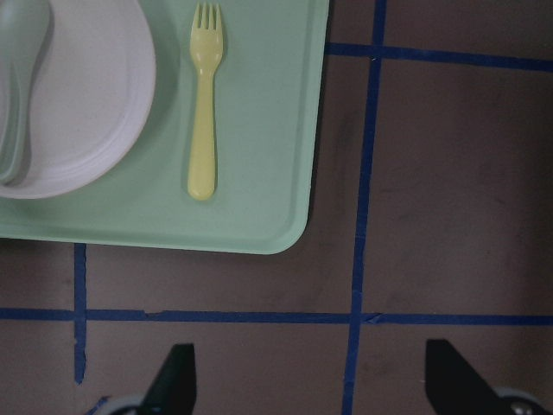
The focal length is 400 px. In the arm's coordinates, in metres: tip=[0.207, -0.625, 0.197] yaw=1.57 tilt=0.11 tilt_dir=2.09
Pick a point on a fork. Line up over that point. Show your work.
Fork: at (202, 129)
Going straight down, the gripper lands at: (272, 263)
Gap right in the image ≈ -0.056 m
Gap up in the image ≈ 0.117 m
Image right, in the arm's axes = (cos(yaw), sin(yaw)) = (cos(1.57), sin(1.57)) = (0.001, 1.000)
Image up, in the arm's axes = (-sin(yaw), cos(yaw)) = (-1.000, 0.001)
Move = gap right * image right + gap up * image up = -0.056 * (0.001, 1.000) + 0.117 * (-1.000, 0.001) = (-0.117, -0.056) m
Target = tip + move = (0.207, -0.625) + (-0.117, -0.056) = (0.090, -0.681) m
Distance to move = sqrt((-0.117)^2 + (-0.056)^2) = 0.130 m
Lined up before moving (within 0.02 m)? 0.130 >= 0.02, so no
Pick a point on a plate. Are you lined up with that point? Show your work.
Plate: at (94, 112)
Going straight down, the gripper lands at: (272, 263)
Gap right in the image ≈ -0.143 m
Gap up in the image ≈ 0.131 m
Image right, in the arm's axes = (cos(yaw), sin(yaw)) = (cos(1.57), sin(1.57)) = (0.001, 1.000)
Image up, in the arm's axes = (-sin(yaw), cos(yaw)) = (-1.000, 0.001)
Move = gap right * image right + gap up * image up = -0.143 * (0.001, 1.000) + 0.131 * (-1.000, 0.001) = (-0.131, -0.143) m
Target = tip + move = (0.207, -0.625) + (-0.131, -0.143) = (0.076, -0.768) m
Distance to move = sqrt((-0.131)^2 + (-0.143)^2) = 0.194 m
Lined up (within 0.02 m)? 0.194 >= 0.02, so no
